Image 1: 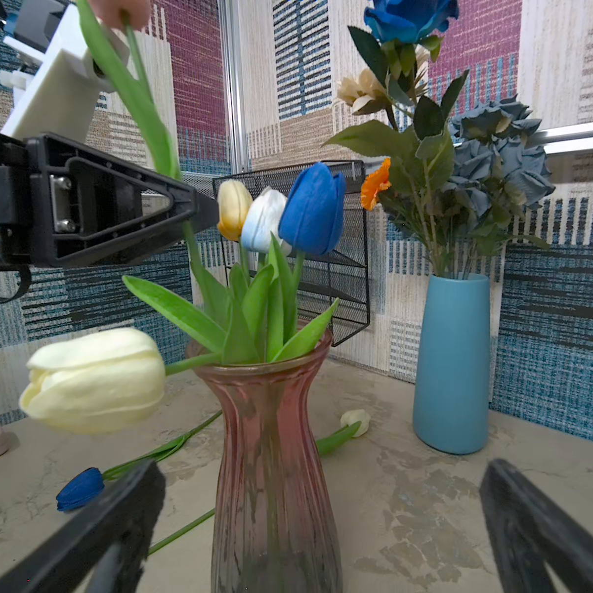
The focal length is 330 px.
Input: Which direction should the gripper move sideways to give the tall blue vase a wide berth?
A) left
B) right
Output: A
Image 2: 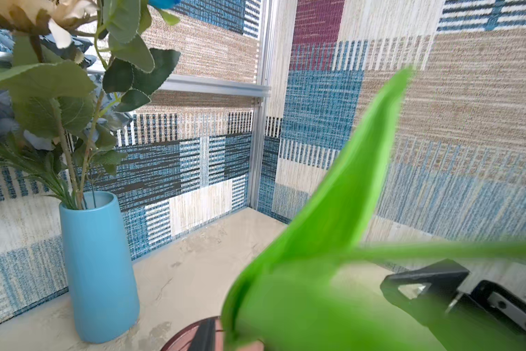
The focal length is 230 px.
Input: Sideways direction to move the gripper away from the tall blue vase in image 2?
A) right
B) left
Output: A
